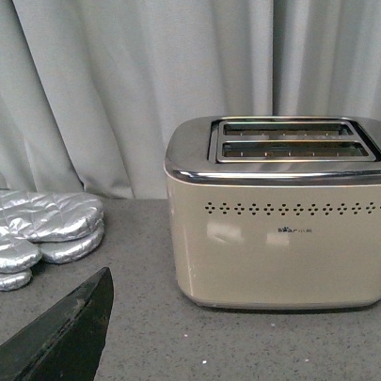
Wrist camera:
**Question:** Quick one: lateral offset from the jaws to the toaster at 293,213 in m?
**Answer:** 0.048 m to the right

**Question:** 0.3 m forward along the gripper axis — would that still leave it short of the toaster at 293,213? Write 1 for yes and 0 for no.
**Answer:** 0

